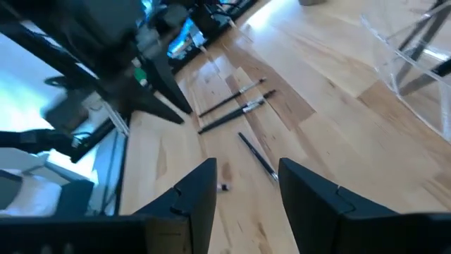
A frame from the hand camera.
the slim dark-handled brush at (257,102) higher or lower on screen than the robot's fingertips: higher
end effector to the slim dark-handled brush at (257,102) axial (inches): 11
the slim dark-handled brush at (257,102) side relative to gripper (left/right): right
